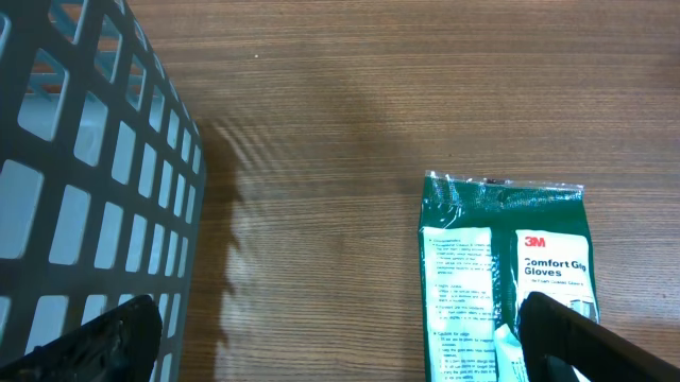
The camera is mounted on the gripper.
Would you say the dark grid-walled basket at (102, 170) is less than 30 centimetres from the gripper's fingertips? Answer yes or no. yes
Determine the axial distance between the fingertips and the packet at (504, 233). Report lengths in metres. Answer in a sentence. The forward distance from the fingertips along the gripper's pointing direction to the packet at (504, 233) is 0.157 metres.
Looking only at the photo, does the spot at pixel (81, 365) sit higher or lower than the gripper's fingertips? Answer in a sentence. The spot at pixel (81, 365) is lower in the photo.
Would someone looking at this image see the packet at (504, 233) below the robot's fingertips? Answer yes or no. No.
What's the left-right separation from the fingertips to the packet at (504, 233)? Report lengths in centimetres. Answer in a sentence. To line the gripper up with the packet at (504, 233), it needs to move 12.8 centimetres right.
